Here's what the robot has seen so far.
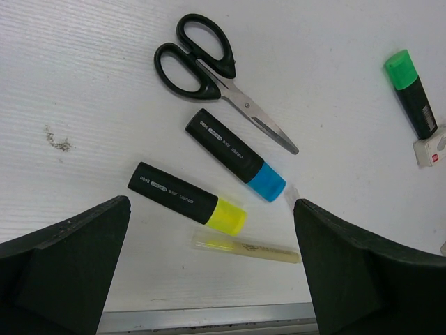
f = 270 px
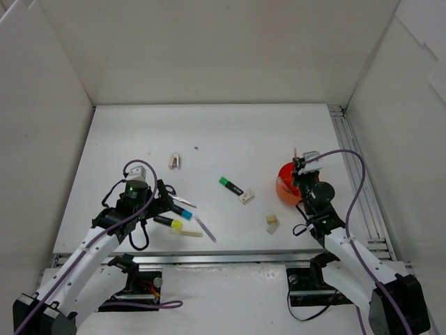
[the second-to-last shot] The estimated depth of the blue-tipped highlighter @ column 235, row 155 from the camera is 23.5 cm.
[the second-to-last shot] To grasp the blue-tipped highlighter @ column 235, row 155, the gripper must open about 2.6 cm.
